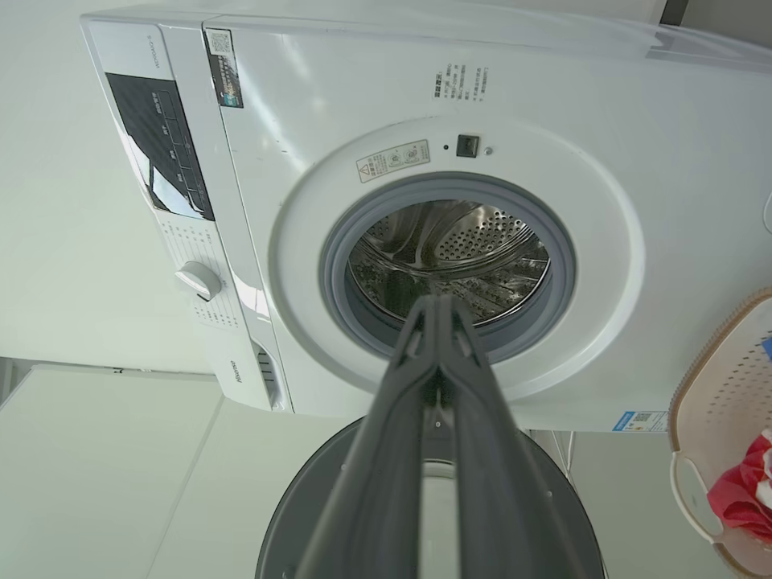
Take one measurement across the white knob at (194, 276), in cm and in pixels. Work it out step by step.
Actual size ≈ 5.3 cm
Opposite edges: (184, 265), (214, 296)
Apparent size = √((214 − 184)² + (296 − 265)²) = 43 px
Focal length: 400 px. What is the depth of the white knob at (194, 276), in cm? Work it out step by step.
Depth = focal length × actual size ÷ apparent size = 400 × 5.3 ÷ 43 = 49.3 cm
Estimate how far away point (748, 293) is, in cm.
51.6
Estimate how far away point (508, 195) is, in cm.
44.8
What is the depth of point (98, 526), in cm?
112.5
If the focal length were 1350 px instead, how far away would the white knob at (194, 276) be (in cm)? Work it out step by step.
Depth = focal length × actual size ÷ apparent size = 1350 × 5.3 ÷ 43 = 166.4 cm
